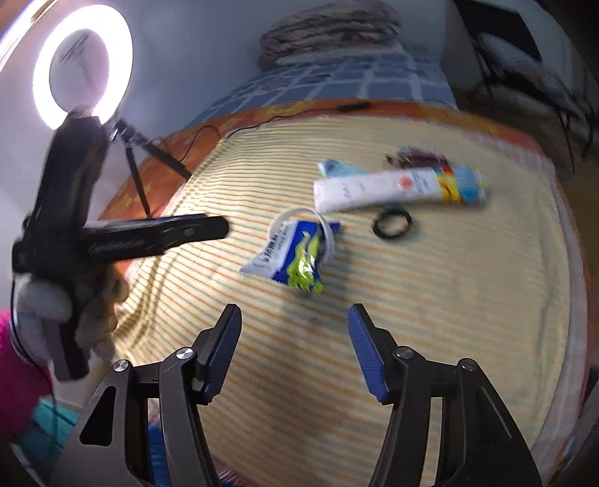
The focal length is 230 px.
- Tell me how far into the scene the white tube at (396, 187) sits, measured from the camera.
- 0.212 metres
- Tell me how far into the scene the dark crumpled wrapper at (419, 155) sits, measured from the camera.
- 0.225 metres
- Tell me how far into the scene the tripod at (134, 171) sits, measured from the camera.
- 0.341 metres
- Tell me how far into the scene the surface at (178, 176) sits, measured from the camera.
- 0.459 metres
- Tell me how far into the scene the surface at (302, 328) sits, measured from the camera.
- 0.188 metres
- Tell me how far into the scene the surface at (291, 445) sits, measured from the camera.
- 0.135 metres
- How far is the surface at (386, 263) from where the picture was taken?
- 0.196 metres
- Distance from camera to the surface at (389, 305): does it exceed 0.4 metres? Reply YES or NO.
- NO
